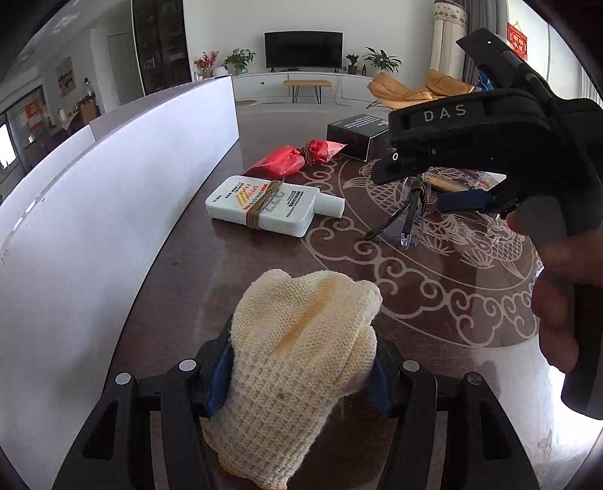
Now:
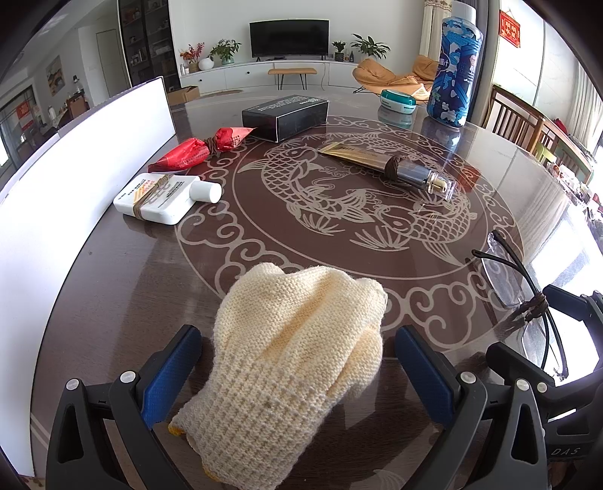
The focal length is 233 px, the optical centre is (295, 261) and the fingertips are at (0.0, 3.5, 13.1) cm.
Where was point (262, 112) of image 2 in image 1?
[350, 129]
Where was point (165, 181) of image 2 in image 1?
[276, 188]
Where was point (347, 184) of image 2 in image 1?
[440, 209]
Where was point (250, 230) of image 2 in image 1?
[386, 249]
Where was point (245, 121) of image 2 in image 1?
[330, 135]
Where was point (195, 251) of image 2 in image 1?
[338, 267]
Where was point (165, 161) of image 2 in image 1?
[268, 166]
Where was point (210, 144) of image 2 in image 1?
[307, 154]
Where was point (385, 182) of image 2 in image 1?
[463, 209]
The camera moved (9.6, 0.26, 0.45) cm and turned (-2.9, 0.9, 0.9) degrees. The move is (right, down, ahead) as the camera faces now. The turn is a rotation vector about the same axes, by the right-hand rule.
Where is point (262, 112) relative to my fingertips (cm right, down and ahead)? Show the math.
In image 1: (350, 129)
Lens distortion: too large to triangulate
Estimated depth ≈ 22.0 cm
Right of the camera ≈ -3.7 cm
Down from the camera ≈ -16.7 cm
Offset = (right, down, depth) - fingertips = (-3.7, -16.7, 22.0) - (0.0, 3.5, 13.1) = (-3.7, -20.2, 8.9) cm
Between the fingers? no
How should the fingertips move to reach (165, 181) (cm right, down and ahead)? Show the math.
In image 1: (276, 188)
Lens distortion: too large to triangulate
Estimated depth ≈ 17.5 cm
Right of the camera ≈ -11.6 cm
Down from the camera ≈ -7.2 cm
Offset = (right, down, depth) - fingertips = (-11.6, -7.2, 17.5) - (0.0, 3.5, 13.1) = (-11.6, -10.7, 4.4) cm
Between the fingers? no
